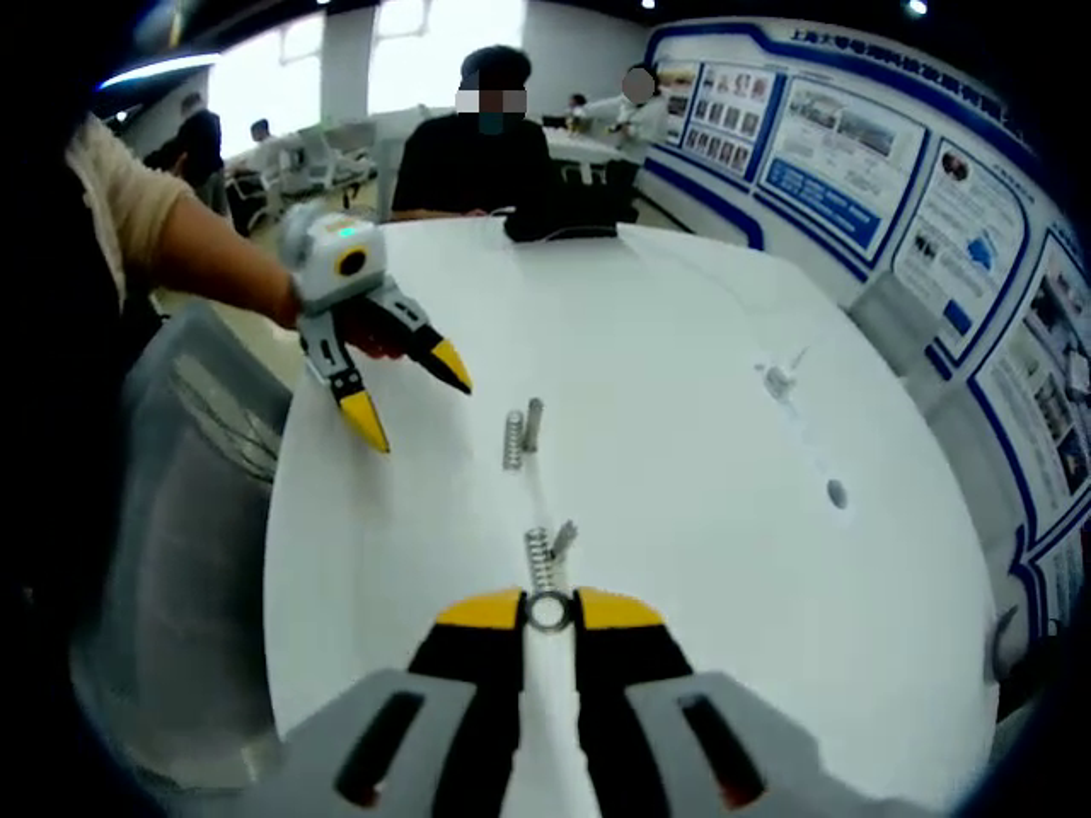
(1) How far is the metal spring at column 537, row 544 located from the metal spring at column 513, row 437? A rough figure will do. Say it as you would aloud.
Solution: Ninety-eight millimetres
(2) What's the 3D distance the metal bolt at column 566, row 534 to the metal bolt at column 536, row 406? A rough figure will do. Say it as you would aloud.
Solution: One hundred two millimetres
